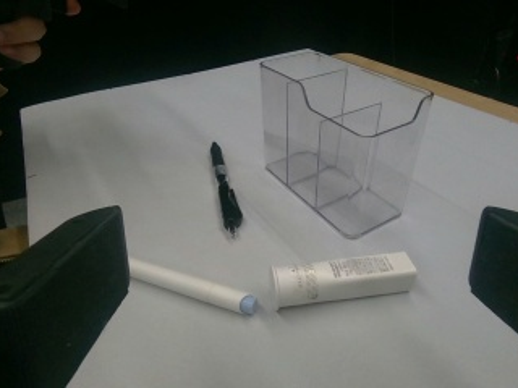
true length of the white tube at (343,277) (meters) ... 0.087
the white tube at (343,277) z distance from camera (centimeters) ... 20.9
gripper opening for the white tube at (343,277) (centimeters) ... 2.5
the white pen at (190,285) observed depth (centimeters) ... 22.1
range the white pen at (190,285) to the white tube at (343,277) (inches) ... 3.7
